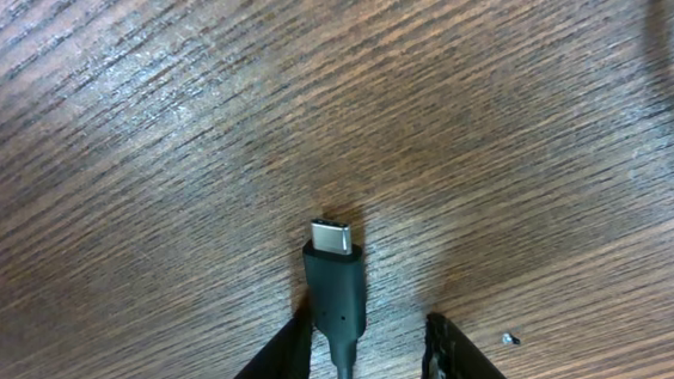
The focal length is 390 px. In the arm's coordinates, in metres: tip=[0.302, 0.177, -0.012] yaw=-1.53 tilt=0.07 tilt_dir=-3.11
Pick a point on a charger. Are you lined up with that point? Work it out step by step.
Charger: at (335, 286)
Going straight down, the gripper lands at: (370, 333)
Error right in the picture ≈ -0.007 m
Error up in the picture ≈ 0.018 m
Picture right, in the arm's axes = (cos(yaw), sin(yaw)) = (cos(-1.53), sin(-1.53)) = (0.041, -0.999)
Picture up, in the arm's axes = (-sin(yaw), cos(yaw)) = (0.999, 0.041)
Move = error right × picture right + error up × picture up = -0.007 × (0.041, -0.999) + 0.018 × (0.999, 0.041) = (0.018, 0.008) m
Target = tip + move = (0.302, 0.177) + (0.018, 0.008) = (0.320, 0.185) m
Length of the move = √(0.018² + 0.008²) = 0.01970 m
Lined up (within 0.02 m)? 0.01970 < 0.02, so yes
